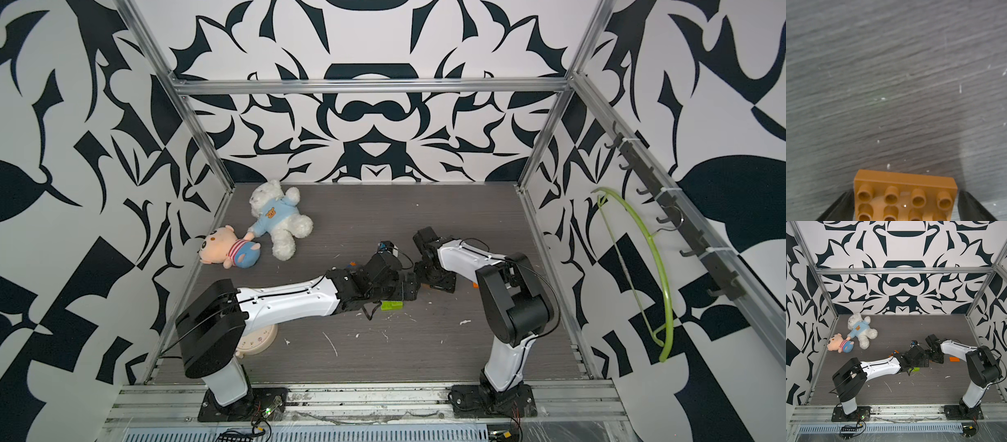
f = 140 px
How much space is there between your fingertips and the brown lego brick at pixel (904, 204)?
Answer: The distance from the fingertips to the brown lego brick at pixel (904, 204) is 11 millimetres.
